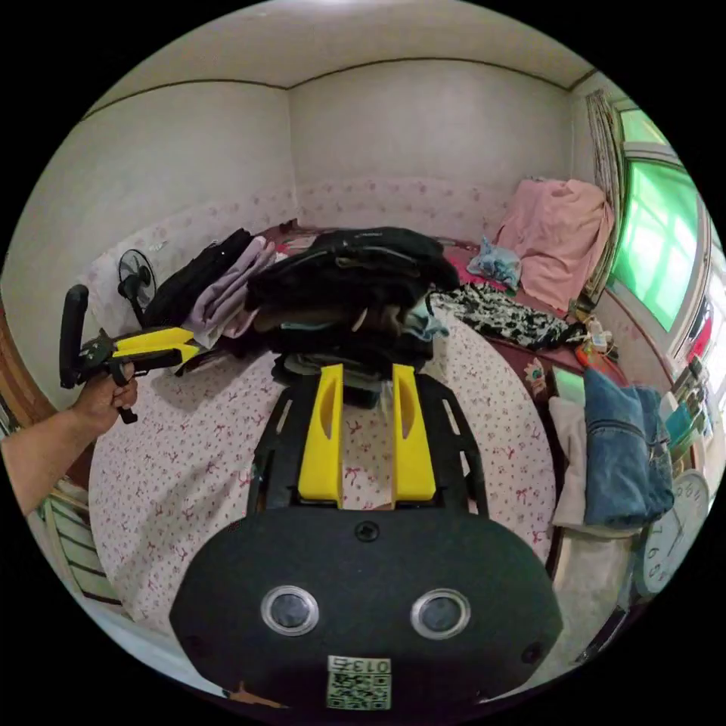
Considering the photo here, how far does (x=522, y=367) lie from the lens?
603 mm

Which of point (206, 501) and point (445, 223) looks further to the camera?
point (445, 223)

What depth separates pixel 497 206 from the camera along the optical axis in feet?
5.022

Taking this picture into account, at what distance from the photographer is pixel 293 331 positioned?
32.4 centimetres

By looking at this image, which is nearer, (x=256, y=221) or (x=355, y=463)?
(x=355, y=463)

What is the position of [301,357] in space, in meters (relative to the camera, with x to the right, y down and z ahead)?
(-0.125, -0.023, 0.418)

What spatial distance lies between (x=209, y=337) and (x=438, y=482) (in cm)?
54.6

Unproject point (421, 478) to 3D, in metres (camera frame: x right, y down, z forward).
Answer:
(0.020, 0.037, 0.064)

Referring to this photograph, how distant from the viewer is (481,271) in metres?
1.166

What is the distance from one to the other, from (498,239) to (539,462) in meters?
2.218

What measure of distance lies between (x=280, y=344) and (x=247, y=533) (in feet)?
1.124

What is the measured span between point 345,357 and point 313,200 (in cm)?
281.7

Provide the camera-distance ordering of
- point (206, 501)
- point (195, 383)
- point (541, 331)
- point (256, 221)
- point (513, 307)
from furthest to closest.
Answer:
1. point (256, 221)
2. point (513, 307)
3. point (541, 331)
4. point (195, 383)
5. point (206, 501)

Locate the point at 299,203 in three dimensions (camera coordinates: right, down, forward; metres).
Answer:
(-0.841, -2.179, 2.215)

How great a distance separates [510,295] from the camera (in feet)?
3.299

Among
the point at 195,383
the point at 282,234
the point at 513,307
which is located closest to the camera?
the point at 195,383

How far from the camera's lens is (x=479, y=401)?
42.9 centimetres

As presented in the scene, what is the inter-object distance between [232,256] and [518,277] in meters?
1.527

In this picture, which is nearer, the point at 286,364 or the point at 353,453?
the point at 353,453

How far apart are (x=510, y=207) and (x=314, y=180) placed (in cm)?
226.2

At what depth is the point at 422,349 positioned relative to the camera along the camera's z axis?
29.4cm

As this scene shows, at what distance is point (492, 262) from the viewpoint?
1077 mm

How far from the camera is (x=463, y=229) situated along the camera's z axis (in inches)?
72.47
